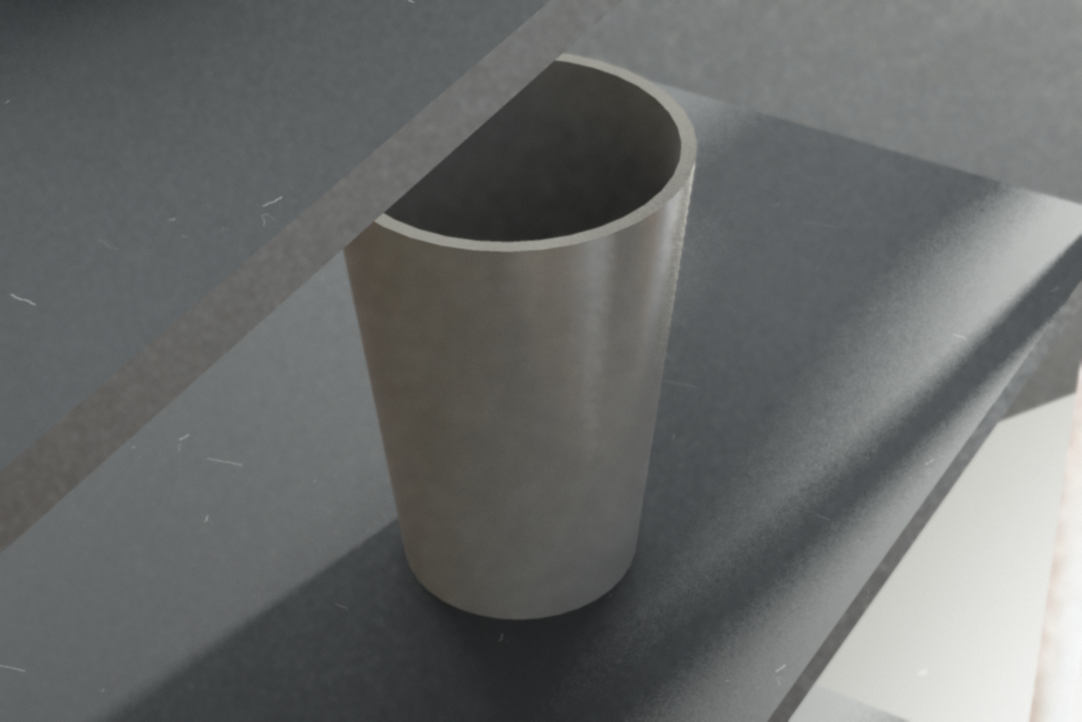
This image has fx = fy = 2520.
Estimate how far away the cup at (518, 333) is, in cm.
50.7
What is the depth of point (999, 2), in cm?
118.9
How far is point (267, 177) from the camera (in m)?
0.29
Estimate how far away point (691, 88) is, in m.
1.12
